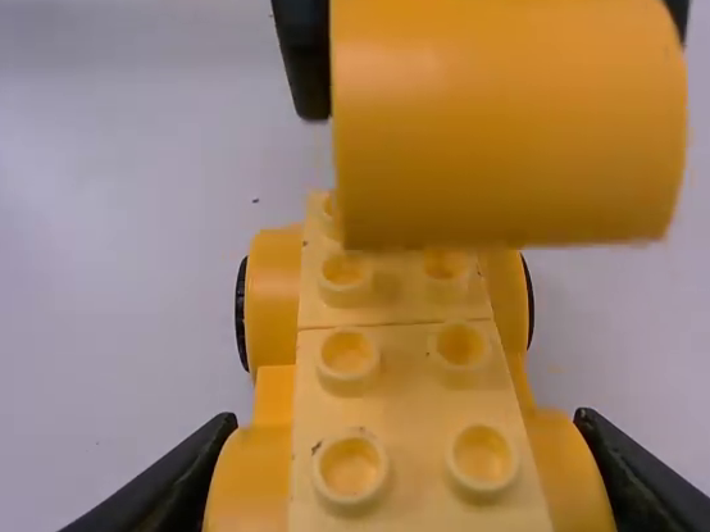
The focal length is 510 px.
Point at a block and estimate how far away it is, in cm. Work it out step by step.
Pixel: (413, 467)
Edge pixels: (292, 438), (526, 438)
Apparent span = 526 - 292 = 234 px
Actual span ≈ 3.1 cm
Distance = focal length × actual span / apparent span = 510 × 3.1 / 234 = 6.8 cm
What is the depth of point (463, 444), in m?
0.065
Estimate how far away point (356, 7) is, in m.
0.046
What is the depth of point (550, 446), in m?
0.075
